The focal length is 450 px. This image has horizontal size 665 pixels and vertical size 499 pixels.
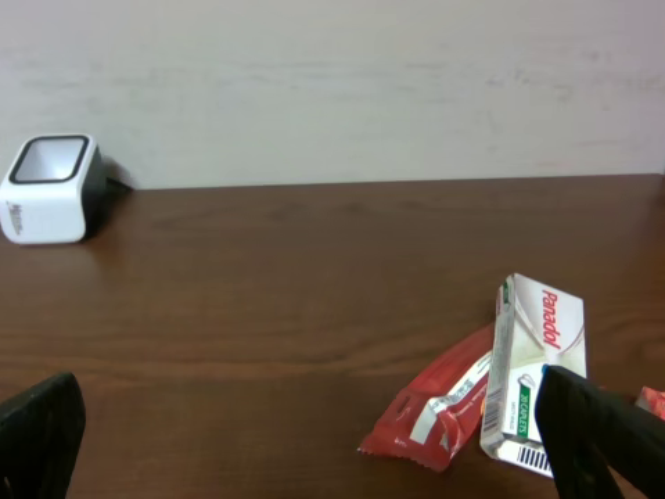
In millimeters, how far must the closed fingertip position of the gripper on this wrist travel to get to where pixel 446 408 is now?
214

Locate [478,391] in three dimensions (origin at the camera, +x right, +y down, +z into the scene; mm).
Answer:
(93, 91, 295)

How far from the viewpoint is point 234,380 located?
0.314 metres

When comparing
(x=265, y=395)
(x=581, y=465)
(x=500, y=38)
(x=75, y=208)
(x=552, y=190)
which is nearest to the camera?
(x=581, y=465)

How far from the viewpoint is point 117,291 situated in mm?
395

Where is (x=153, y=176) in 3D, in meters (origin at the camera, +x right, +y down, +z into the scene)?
(-0.236, -0.096, 0.576)

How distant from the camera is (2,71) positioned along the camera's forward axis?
494mm

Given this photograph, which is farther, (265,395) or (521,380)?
(265,395)

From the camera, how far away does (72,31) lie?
1.582 feet

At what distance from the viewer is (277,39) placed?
20.11 inches

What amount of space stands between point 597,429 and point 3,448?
97mm

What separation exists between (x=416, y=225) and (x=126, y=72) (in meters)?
0.380

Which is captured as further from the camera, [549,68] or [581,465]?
[549,68]

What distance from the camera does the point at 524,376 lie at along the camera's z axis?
0.278 meters

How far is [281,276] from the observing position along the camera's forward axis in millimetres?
422

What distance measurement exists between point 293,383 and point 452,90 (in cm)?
42.1

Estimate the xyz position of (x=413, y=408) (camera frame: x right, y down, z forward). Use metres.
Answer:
(0.051, 0.100, 0.288)

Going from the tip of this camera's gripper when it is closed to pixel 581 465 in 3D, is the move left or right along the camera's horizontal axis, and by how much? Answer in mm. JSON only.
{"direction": "right", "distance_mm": 52}

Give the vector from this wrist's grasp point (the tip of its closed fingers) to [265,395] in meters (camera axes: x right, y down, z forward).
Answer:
(-0.040, 0.065, 0.209)

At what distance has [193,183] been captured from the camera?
0.587 meters

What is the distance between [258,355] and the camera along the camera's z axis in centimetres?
33.5

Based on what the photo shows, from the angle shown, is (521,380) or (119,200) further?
(119,200)

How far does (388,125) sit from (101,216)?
0.370 m

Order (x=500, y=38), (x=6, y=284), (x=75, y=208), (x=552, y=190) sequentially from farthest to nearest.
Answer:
(x=552, y=190) → (x=500, y=38) → (x=75, y=208) → (x=6, y=284)

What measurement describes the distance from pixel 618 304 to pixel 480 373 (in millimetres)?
179

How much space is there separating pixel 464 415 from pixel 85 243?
1.331ft

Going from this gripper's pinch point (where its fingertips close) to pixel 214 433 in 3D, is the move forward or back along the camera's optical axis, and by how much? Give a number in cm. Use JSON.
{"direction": "forward", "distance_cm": 18.3}
